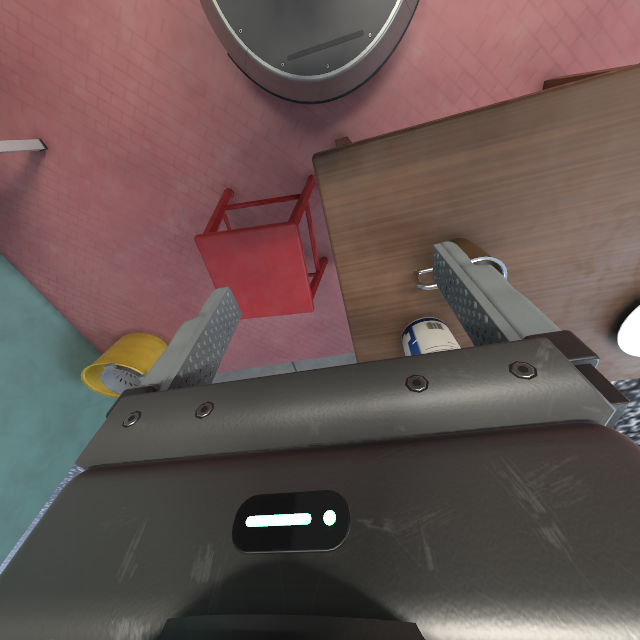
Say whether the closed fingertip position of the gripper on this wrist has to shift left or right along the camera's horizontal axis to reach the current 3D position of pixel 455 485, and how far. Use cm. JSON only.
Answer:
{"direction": "right", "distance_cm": 1.6}

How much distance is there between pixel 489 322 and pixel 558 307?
580 millimetres

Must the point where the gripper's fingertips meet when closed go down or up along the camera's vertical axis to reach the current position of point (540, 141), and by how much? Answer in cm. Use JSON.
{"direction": "up", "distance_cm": 21.4}

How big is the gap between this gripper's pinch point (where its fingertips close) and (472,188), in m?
0.367

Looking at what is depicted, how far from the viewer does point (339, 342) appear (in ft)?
5.153

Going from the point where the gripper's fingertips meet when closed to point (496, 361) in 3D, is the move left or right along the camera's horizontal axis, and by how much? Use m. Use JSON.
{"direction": "right", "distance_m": 0.033}

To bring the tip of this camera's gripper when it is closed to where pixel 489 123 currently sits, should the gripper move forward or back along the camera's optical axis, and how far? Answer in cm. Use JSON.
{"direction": "forward", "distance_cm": 19.7}

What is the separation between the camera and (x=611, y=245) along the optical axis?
438 mm

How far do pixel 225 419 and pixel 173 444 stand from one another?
12 mm

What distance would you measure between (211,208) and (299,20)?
2.263 ft

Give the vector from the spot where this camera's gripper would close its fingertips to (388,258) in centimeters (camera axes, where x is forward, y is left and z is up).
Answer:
(31.2, -11.2, 8.4)

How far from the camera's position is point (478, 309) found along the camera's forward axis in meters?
0.095

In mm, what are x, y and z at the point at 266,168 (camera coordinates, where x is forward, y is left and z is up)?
(1042, 205, 581)

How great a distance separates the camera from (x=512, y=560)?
34 mm

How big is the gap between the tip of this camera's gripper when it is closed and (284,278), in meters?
0.687

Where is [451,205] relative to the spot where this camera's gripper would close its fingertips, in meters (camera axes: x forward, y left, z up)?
(0.258, -0.193, 0.151)

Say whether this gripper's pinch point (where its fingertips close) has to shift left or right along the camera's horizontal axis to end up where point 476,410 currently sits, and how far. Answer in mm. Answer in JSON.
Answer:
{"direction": "right", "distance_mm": 25}

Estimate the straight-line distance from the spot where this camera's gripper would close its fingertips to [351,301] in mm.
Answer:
372

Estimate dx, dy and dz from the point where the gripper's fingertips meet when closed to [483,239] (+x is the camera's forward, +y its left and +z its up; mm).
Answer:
(288, -260, 109)

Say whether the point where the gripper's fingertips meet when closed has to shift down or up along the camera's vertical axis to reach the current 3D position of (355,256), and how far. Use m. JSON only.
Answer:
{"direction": "up", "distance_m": 0.087}
